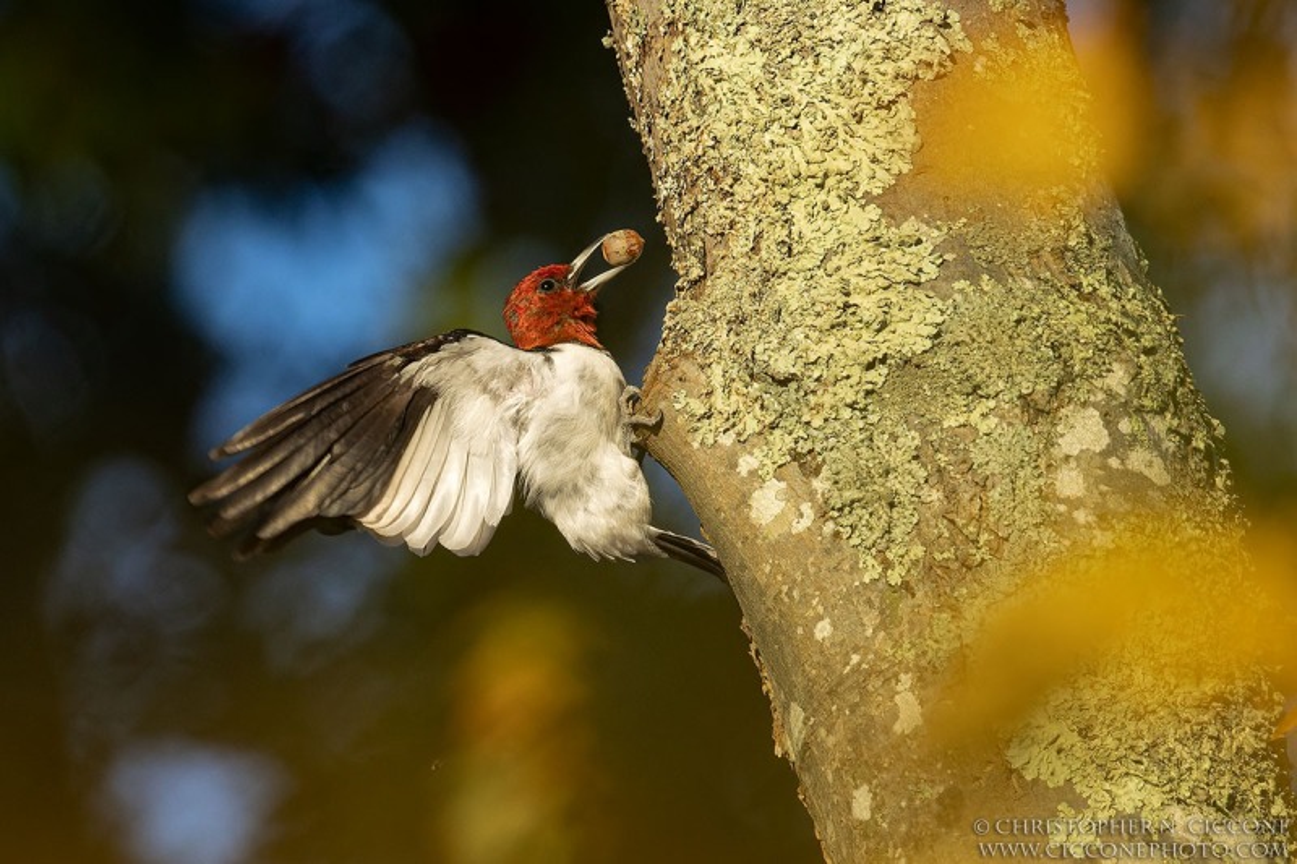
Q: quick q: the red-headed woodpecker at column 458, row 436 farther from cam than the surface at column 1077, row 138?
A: Yes
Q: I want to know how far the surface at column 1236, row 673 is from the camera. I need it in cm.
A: Approximately 47.1 centimetres.
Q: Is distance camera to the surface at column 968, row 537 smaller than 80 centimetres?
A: Yes
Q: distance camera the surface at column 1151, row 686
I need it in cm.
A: I'd say 46.3 centimetres.
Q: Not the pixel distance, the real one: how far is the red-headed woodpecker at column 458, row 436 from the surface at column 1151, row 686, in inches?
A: Somewhere around 13.4 inches.
